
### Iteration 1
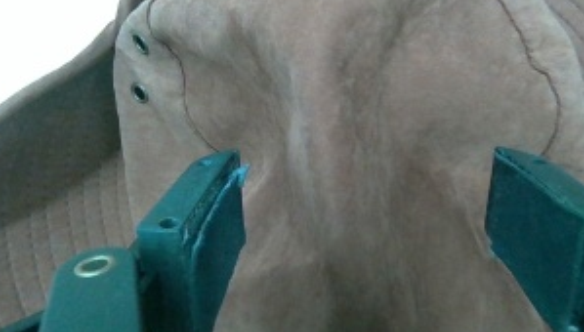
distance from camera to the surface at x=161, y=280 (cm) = 7

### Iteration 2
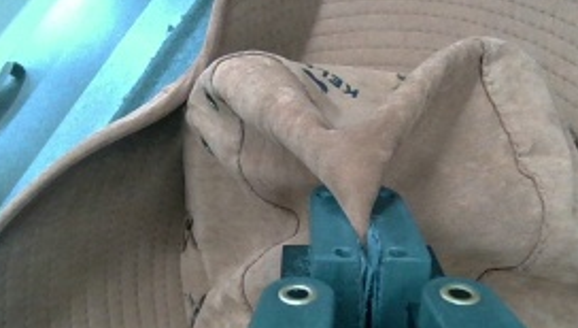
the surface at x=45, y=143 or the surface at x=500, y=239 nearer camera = surface at x=500, y=239
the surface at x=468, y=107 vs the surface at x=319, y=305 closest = surface at x=319, y=305
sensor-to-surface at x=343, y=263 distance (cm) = 8
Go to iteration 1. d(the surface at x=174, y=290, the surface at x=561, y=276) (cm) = 7
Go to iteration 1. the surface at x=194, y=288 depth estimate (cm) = 7
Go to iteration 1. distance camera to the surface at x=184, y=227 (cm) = 7
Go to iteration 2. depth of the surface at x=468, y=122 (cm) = 15
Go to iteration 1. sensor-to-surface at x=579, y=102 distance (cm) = 11
